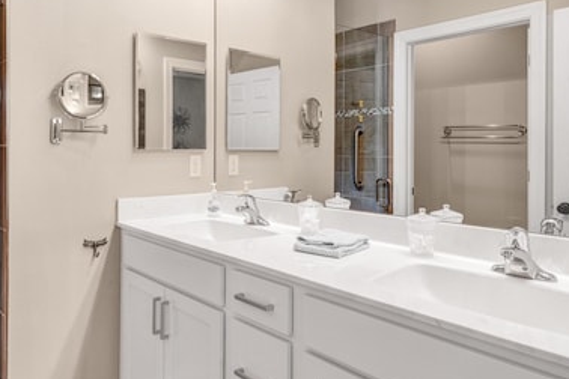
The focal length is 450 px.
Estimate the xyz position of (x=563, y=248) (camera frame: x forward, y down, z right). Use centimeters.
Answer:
(134, 15, 75)

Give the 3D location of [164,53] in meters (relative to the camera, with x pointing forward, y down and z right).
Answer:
(2.14, -0.68, -0.60)

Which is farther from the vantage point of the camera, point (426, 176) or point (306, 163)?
point (306, 163)

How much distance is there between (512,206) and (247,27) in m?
1.49

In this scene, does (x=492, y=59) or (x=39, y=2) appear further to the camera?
(x=39, y=2)

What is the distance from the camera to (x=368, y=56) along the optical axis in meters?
1.74

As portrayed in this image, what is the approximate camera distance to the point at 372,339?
1.10 meters

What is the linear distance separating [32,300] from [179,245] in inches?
28.3

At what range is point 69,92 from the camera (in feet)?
5.89

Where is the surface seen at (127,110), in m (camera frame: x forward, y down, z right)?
(2.03, -0.37, -0.75)

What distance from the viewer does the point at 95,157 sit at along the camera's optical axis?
6.32ft

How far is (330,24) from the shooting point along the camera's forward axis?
1.87 metres

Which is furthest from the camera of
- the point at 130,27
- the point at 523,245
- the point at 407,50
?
the point at 130,27

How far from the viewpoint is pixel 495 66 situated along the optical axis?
1.43m

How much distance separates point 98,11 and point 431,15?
1.39 m

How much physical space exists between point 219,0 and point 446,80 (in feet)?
4.39

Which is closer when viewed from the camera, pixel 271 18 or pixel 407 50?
pixel 407 50

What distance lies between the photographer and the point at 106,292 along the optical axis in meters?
2.02

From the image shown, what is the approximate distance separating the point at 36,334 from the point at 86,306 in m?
0.22

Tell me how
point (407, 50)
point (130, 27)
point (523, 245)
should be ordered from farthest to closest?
point (130, 27), point (407, 50), point (523, 245)

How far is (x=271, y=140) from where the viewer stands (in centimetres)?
220

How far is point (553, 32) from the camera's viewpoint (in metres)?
1.32

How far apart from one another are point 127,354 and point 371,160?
4.49ft
